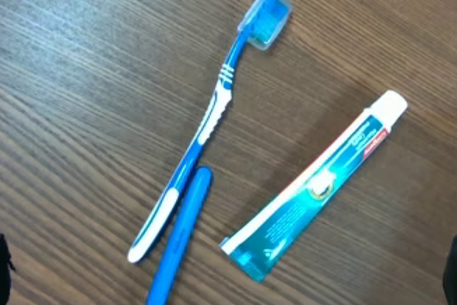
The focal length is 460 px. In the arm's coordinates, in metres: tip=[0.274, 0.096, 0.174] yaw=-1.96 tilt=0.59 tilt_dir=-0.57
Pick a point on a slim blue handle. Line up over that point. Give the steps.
Slim blue handle: at (180, 234)
Where the gripper would land: (191, 189)
Error right in the image ≈ -0.005 m
Error up in the image ≈ -0.025 m
Image right, in the arm's axes = (cos(yaw), sin(yaw)) = (cos(-1.96), sin(-1.96)) = (-0.379, -0.925)
Image up, in the arm's axes = (-sin(yaw), cos(yaw)) = (0.925, -0.379)
Move = error right * image right + error up * image up = -0.005 * (-0.379, -0.925) + (-0.025) * (0.925, -0.379) = (-0.021, 0.014) m
New position = tip + move = (0.274, 0.096) + (-0.021, 0.014) = (0.253, 0.110) m
Distance to move = sqrt((-0.021)^2 + 0.014^2) = 0.025 m
Lined up before the move (within 0.02 m)? 0.025 >= 0.02, so no
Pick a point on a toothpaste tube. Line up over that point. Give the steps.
Toothpaste tube: at (255, 248)
Where the gripper would land: (191, 189)
Error right in the image ≈ 0.039 m
Error up in the image ≈ -0.035 m
Image right, in the arm's axes = (cos(yaw), sin(yaw)) = (cos(-1.96), sin(-1.96)) = (-0.379, -0.925)
Image up, in the arm's axes = (-sin(yaw), cos(yaw)) = (0.925, -0.379)
Move = error right * image right + error up * image up = 0.039 * (-0.379, -0.925) + (-0.035) * (0.925, -0.379) = (-0.047, -0.023) m
New position = tip + move = (0.274, 0.096) + (-0.047, -0.023) = (0.227, 0.073) m
Distance to move = sqrt((-0.047)^2 + (-0.023)^2) = 0.052 m
Lined up before the move (within 0.02 m)? 0.052 >= 0.02, so no
